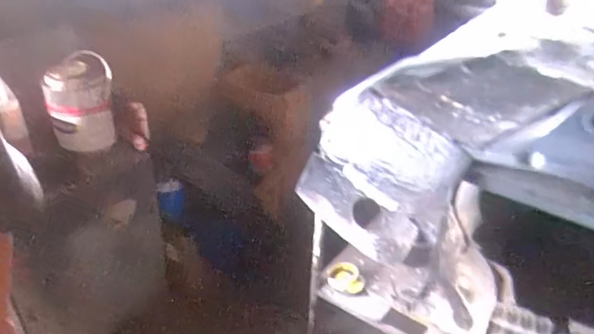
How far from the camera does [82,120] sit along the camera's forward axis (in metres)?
1.194

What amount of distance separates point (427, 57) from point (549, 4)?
1.762 feet

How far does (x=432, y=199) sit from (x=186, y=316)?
84.9 centimetres

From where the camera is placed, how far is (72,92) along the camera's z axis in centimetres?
118.6

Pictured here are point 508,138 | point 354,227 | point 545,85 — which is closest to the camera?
point 508,138

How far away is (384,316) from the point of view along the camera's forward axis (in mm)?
1254

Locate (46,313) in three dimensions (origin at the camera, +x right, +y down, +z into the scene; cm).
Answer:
(-71.2, 41.6, 134.2)

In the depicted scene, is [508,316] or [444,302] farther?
[444,302]

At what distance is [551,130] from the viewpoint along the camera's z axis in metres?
0.874

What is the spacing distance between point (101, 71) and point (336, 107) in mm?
645

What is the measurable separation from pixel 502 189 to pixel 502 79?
372 millimetres

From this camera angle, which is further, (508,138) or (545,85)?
(545,85)

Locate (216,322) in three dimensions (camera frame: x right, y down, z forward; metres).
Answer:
(-0.236, 0.456, 1.387)

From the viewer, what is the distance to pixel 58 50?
1.290m

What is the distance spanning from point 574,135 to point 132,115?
1.017m

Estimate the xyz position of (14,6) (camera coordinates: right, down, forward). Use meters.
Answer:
(-0.752, -0.427, 1.295)

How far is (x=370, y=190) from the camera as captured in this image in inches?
39.22

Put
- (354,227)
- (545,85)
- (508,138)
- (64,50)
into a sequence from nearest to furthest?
1. (508,138)
2. (354,227)
3. (545,85)
4. (64,50)

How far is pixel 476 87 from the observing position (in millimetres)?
1137

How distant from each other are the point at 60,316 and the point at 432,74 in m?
1.206

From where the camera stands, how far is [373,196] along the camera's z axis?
989mm

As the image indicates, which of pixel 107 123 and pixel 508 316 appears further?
pixel 107 123

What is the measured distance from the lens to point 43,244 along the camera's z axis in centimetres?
130.1
